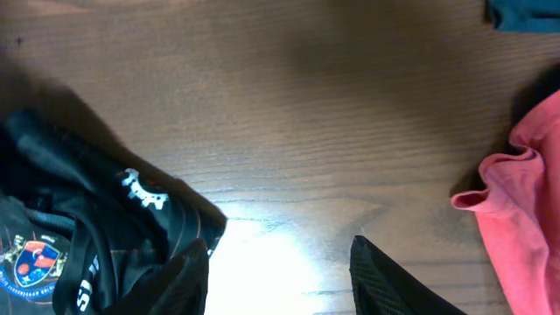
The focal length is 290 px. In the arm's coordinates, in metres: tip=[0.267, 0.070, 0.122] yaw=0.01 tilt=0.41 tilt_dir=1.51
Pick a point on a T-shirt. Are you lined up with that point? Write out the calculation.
T-shirt: pixel (516, 208)
Going straight down, the gripper lands at: (273, 196)
Gap right in the picture ≈ 0.180 m
Gap up in the picture ≈ -0.006 m
Picture right, in the arm's axes = (cos(yaw), sin(yaw)) = (cos(0.01), sin(0.01)) = (1.000, 0.010)
Picture up, in the arm's axes = (-sin(yaw), cos(yaw)) = (-0.010, 1.000)
Move = gap right × picture right + gap up × picture up = 0.180 × (1.000, 0.010) + (-0.006) × (-0.010, 1.000) = (0.180, -0.004) m
Goal = tip + move = (0.267, 0.070) + (0.180, -0.004) = (0.447, 0.066) m
Length of the move = √(0.180² + (-0.004)²) = 0.180 m
Lined up (within 0.02 m)? 0.180 ≥ 0.02, so no
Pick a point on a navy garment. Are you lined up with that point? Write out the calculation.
Navy garment: pixel (520, 16)
Going straight down, the gripper lands at: (273, 196)
Gap right in the picture ≈ 0.185 m
Gap up in the picture ≈ 0.139 m
Picture right, in the arm's axes = (cos(yaw), sin(yaw)) = (cos(0.01), sin(0.01)) = (1.000, 0.010)
Picture up, in the arm's axes = (-sin(yaw), cos(yaw)) = (-0.010, 1.000)
Move = gap right × picture right + gap up × picture up = 0.185 × (1.000, 0.010) + 0.139 × (-0.010, 1.000) = (0.184, 0.141) m
Goal = tip + move = (0.267, 0.070) + (0.184, 0.141) = (0.451, 0.211) m
Length of the move = √(0.184² + 0.141²) = 0.232 m
Lined up (within 0.02 m)? 0.232 ≥ 0.02, so no
